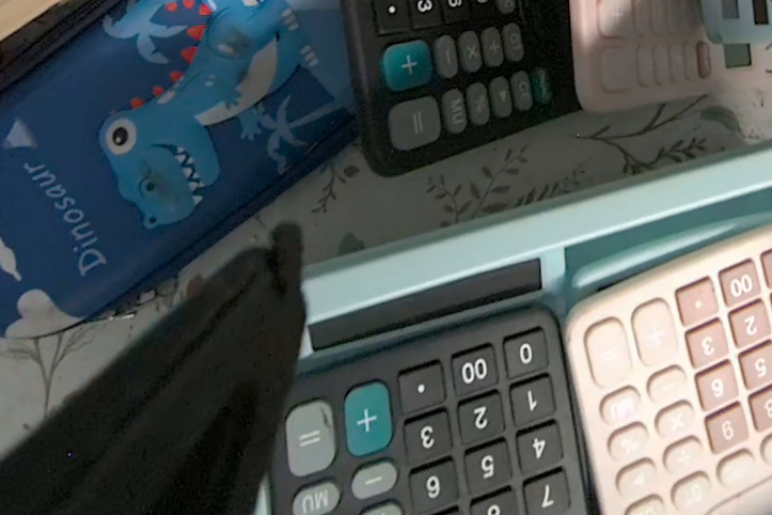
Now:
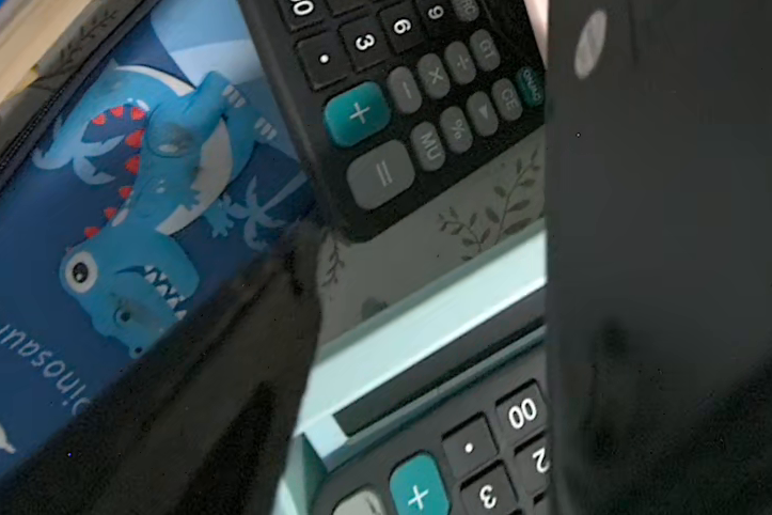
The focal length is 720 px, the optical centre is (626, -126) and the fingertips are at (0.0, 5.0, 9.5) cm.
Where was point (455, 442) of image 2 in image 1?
[410, 380]
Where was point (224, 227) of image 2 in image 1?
[252, 132]
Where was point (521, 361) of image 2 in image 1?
[481, 325]
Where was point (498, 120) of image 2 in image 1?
[511, 106]
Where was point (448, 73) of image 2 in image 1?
[482, 52]
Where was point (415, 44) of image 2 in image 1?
[461, 19]
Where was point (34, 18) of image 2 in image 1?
out of view
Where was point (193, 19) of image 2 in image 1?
out of view
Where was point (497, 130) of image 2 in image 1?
[509, 115]
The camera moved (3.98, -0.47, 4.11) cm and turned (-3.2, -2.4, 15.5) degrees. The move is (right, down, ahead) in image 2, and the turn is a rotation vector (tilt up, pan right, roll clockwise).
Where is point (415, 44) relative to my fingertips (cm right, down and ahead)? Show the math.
Same point in image 1: (461, 19)
Lens distortion: small
Without the rotation = (461, 19) rotated by (3.2, 2.4, -15.5) degrees = (532, 11)
Parallax in x = 532 - 415 = 117 px
Pixels from centre = 532 - 626 = -94 px
Depth = (focal length * move right - pixels from centre * move ahead) / parallax = (720 * 3.98 - (-94) * 4.11) / 117 = (2865.6 - (-386.34)) / 117 = 3251.94 / 117 = 27.8 cm
Right of the camera ~ -8.2 cm
Down from the camera ~ 6.1 cm
Offset = (right, down, depth) - fingertips = (-8.2, 6.1, 27.8) - (0.0, 5.0, 9.5) = (-8.2, 1.1, 18.3) cm
Would closing now pinch that exact spot? no
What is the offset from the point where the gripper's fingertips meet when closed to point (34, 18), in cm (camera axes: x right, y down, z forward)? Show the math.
Same point in image 1: out of view, so can't triangulate
Estimated depth ~ 23.4 cm
Right of the camera ~ -19.3 cm
Down from the camera ~ 4.4 cm
Offset = (right, down, depth) - fingertips = (-19.3, 4.4, 23.4) - (0.0, 5.0, 9.5) = (-19.3, -0.6, 13.9) cm
Would closing now pinch that exact spot? no
